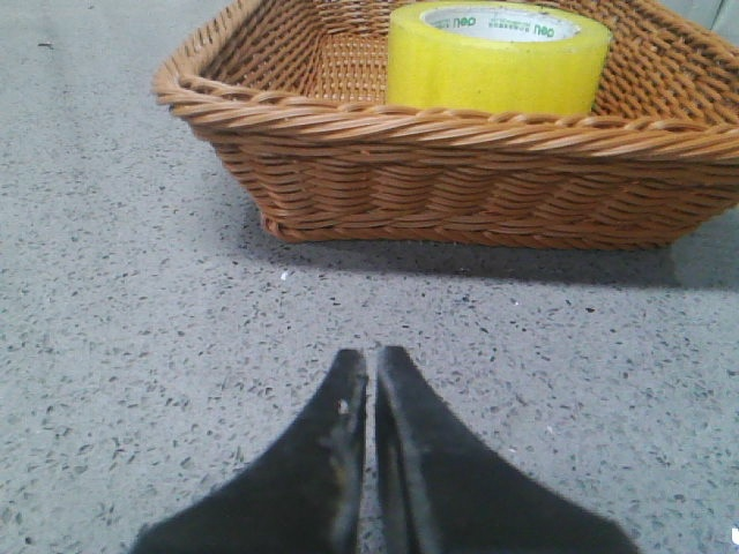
Input: I want the one farther from the camera, point (x=114, y=85) or point (x=154, y=518).
(A) point (x=114, y=85)
(B) point (x=154, y=518)
Output: A
Input: Could you work out the distance between point (x=430, y=128) and point (x=114, y=85)?
(A) 11.2 in
(B) 5.4 in
Output: A
Input: Give me the range from the camera to point (x=12, y=114).
(A) 12.9 in
(B) 2.1 in
(C) 7.1 in
(D) 3.9 in
Output: A
Input: am i right that point (x=479, y=189) is further from camera than point (x=452, y=117)
(A) Yes
(B) No
Output: A
